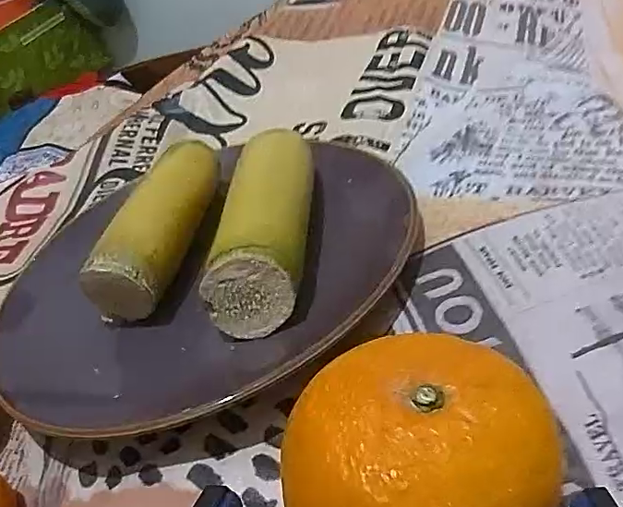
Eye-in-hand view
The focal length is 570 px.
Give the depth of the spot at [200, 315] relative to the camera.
22.2 cm
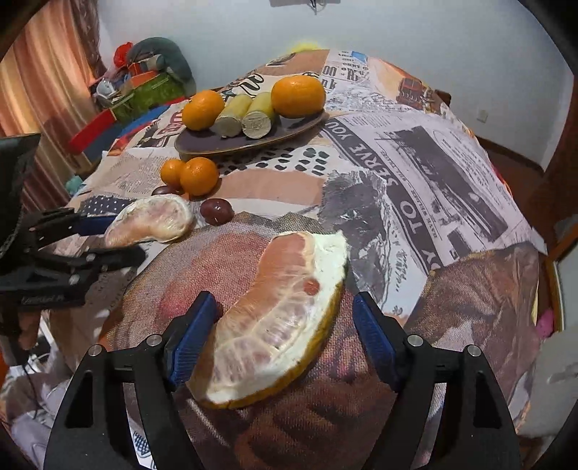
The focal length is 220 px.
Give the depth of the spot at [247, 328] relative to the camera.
9.3 cm
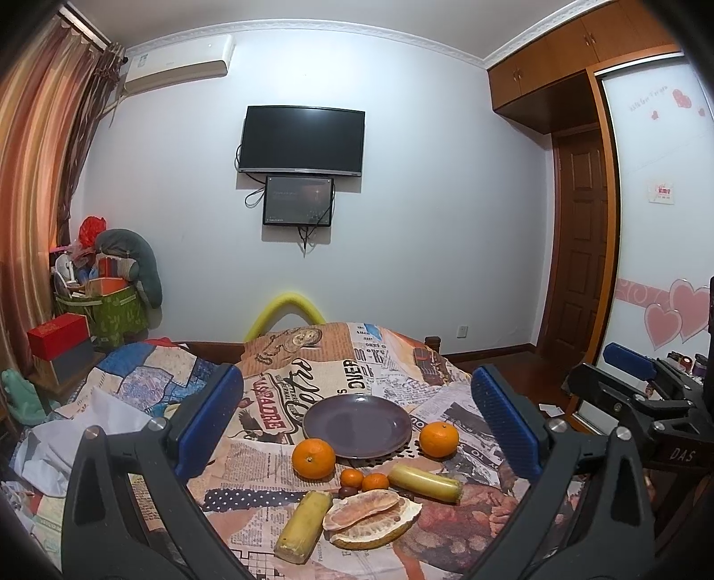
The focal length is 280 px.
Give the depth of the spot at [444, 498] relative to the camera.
27.3 cm
